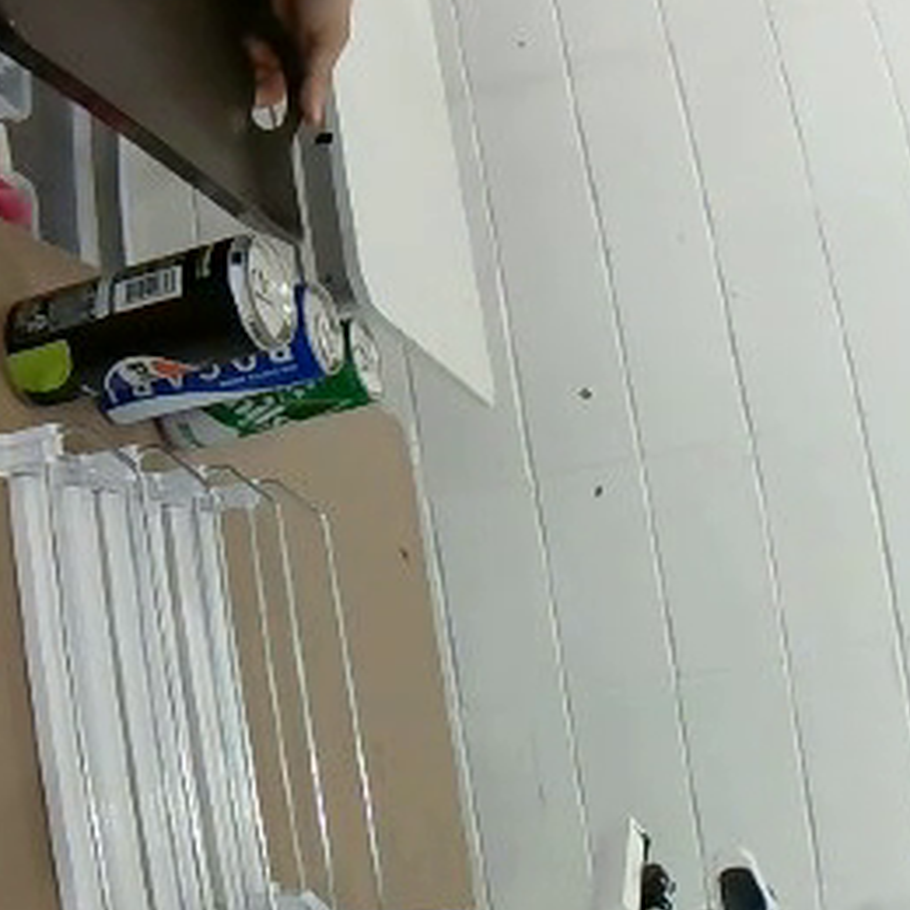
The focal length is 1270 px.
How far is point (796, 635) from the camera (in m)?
2.067
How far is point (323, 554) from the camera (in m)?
0.958
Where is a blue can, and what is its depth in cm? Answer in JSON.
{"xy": [141, 390], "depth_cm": 62.4}
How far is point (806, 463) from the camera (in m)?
2.071
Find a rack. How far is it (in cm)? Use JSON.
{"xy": [180, 582], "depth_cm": 71.5}
